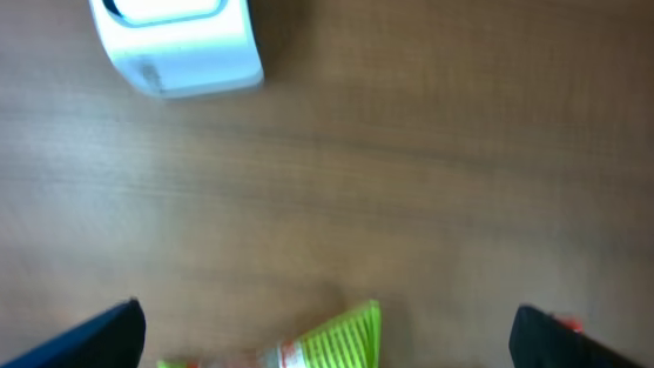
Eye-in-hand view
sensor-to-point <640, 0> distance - 11.1 inches.
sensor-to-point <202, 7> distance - 8.4 inches.
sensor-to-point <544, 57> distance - 11.0 inches.
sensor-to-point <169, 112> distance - 10.9 inches.
